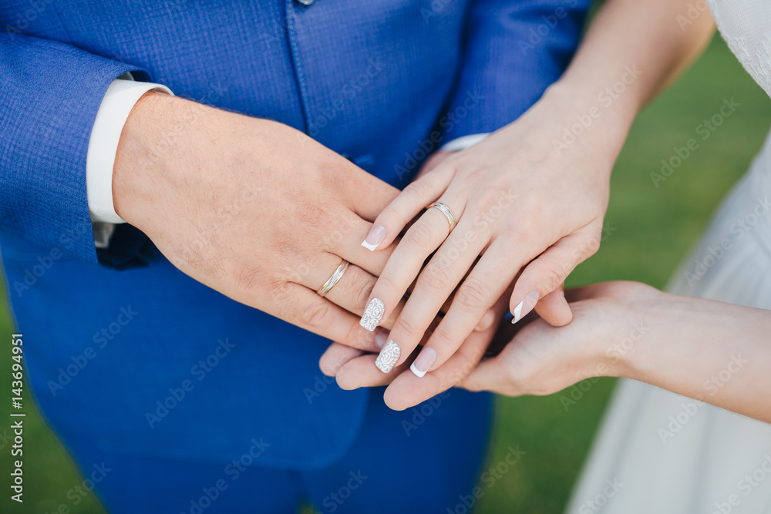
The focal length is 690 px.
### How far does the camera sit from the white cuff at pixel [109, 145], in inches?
14.2

